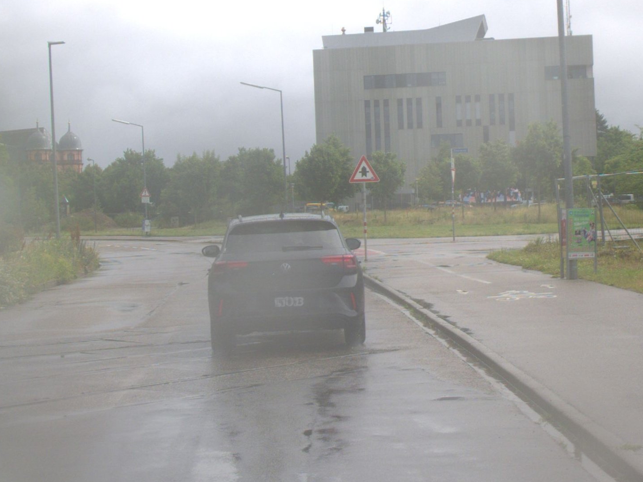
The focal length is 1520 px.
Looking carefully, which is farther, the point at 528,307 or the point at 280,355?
the point at 528,307

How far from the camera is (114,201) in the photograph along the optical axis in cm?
1620

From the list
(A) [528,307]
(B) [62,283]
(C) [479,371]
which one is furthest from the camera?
(B) [62,283]

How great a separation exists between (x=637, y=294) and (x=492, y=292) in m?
2.82

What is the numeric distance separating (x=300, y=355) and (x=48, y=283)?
20955 millimetres

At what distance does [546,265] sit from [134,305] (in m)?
17.0

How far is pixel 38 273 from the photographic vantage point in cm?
3582

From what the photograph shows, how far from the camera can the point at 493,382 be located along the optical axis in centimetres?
1345

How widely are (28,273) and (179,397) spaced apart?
74.0 feet

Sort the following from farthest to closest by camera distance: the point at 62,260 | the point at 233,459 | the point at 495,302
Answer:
the point at 62,260 > the point at 495,302 > the point at 233,459

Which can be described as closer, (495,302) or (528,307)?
(528,307)

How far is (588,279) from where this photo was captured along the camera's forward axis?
1050 inches

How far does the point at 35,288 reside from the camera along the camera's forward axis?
108 ft

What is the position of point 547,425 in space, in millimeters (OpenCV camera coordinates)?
(1593, 1290, 10737)

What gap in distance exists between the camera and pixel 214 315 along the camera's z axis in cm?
1634

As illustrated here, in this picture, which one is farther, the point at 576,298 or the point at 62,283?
the point at 62,283

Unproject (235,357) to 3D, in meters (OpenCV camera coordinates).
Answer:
(-0.93, 1.24, 16.42)

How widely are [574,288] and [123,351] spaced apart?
29.0 ft

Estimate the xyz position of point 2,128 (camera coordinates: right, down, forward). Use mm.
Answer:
(-11942, -4184, 56906)

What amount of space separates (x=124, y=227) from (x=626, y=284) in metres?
10.9

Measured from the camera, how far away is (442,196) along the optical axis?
41.5 m

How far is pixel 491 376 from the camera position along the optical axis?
45.4 ft

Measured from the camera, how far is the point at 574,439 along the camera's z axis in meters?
10.1
